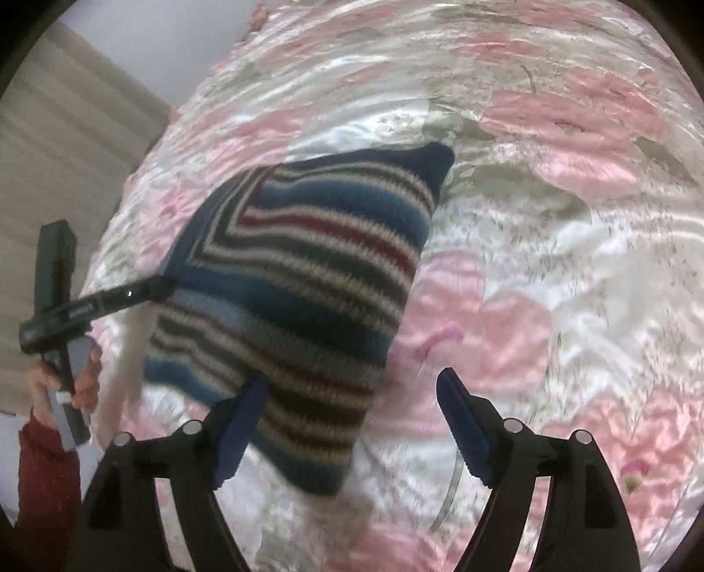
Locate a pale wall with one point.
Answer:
[65, 145]

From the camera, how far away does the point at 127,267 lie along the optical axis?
393 mm

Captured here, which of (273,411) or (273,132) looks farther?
(273,132)

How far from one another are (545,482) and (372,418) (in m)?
0.161

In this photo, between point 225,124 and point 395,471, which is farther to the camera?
point 225,124

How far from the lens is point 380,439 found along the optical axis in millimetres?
194

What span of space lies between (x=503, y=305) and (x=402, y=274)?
3.77 inches

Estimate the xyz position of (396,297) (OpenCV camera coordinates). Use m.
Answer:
(0.030, 0.008, 0.184)

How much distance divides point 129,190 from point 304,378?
751 mm

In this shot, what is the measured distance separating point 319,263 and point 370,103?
27.4 centimetres

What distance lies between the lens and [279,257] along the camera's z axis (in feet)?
0.617

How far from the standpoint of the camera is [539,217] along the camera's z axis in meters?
0.204

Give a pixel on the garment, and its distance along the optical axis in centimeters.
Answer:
[307, 263], 17.9 centimeters

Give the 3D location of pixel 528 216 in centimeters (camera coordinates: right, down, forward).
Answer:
(16.4, -6.7, 20.9)

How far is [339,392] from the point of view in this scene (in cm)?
16.5

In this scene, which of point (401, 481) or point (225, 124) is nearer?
point (401, 481)

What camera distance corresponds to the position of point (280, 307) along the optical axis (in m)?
0.176

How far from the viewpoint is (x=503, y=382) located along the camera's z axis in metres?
0.179

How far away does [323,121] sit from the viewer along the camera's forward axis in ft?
1.077
